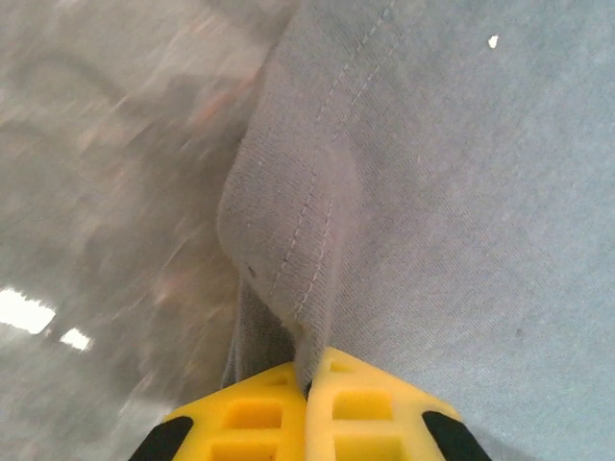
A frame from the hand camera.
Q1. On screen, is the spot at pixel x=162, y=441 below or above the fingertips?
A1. Below.

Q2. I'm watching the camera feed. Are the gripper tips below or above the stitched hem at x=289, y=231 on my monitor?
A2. Below.

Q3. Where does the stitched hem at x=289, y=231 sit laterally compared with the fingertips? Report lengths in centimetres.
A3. Left: 0.4 cm.

